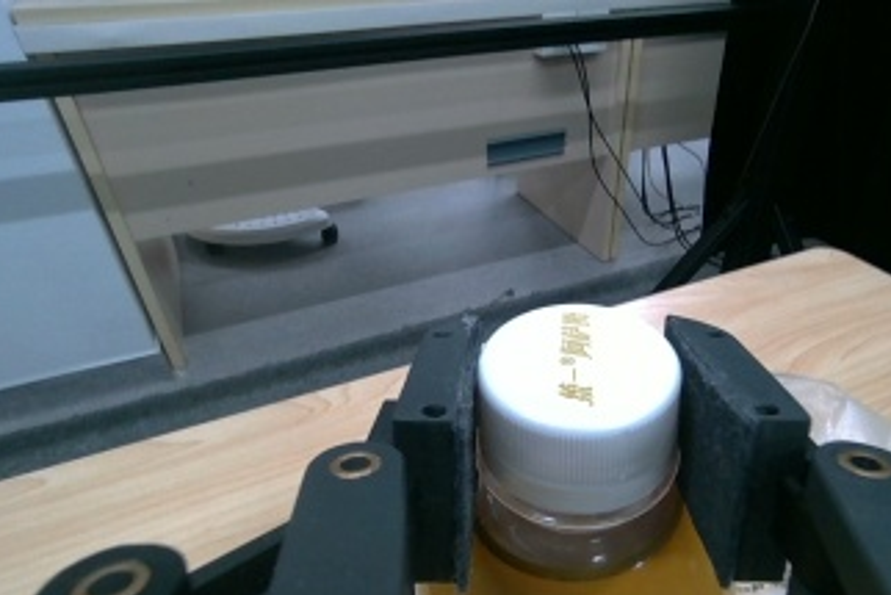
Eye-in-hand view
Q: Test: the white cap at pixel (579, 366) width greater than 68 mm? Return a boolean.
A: False
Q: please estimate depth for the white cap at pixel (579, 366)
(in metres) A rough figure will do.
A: Approximately 0.09 m
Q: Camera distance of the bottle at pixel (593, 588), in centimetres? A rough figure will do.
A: Approximately 9 cm
